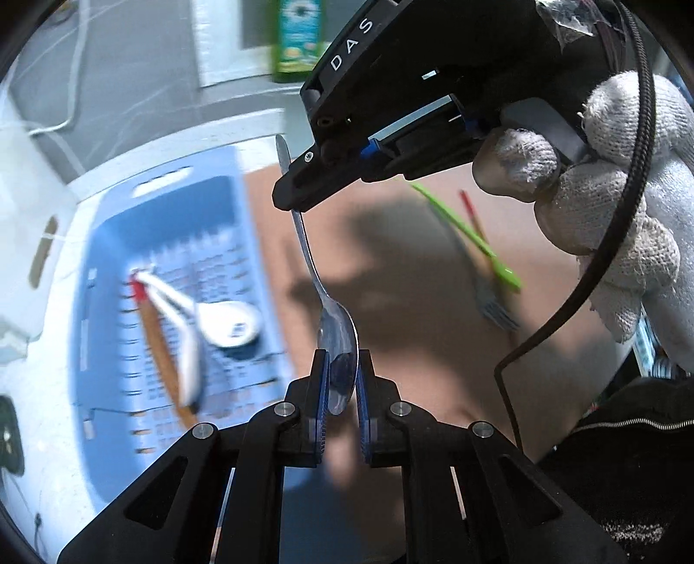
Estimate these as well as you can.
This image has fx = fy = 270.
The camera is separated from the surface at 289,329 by 21.6 centimetres.
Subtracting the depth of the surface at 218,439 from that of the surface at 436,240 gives 20.5 centimetres.
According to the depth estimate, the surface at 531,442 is 16.9 centimetres from the camera.
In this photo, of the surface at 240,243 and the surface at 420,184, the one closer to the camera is the surface at 240,243.
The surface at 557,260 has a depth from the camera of 28.1 centimetres.
